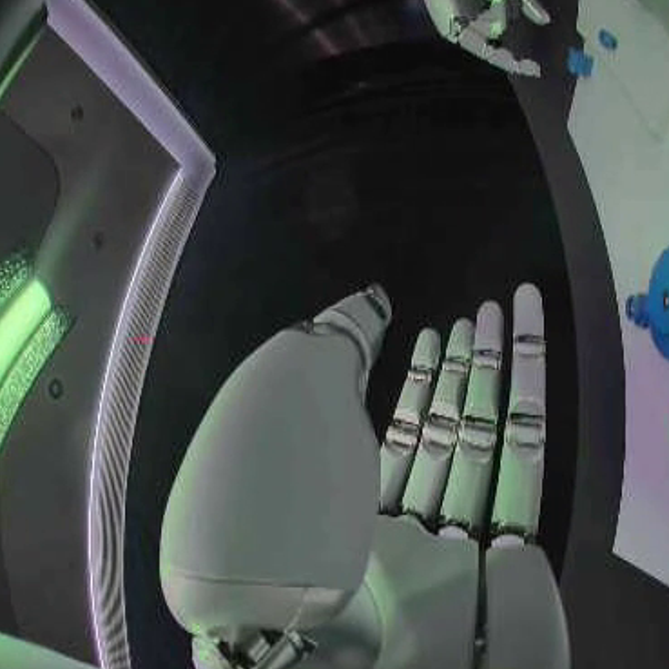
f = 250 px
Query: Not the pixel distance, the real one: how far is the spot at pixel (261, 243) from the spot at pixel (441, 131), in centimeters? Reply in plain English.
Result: The 3D distance between the spot at pixel (261, 243) and the spot at pixel (441, 131) comes to 81 centimeters.
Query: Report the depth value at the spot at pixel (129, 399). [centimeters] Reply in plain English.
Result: Seen from the camera, the spot at pixel (129, 399) lies at a depth of 94 centimeters.
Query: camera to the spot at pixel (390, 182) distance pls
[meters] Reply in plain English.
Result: The camera is separated from the spot at pixel (390, 182) by 0.82 meters.
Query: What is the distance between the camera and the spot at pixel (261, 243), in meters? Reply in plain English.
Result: In this image, the depth of the spot at pixel (261, 243) is roughly 0.96 meters.
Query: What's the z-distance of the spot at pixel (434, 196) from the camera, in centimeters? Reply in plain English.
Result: Measured from the camera, the spot at pixel (434, 196) is 72 centimeters away.
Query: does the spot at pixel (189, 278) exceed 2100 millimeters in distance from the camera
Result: No
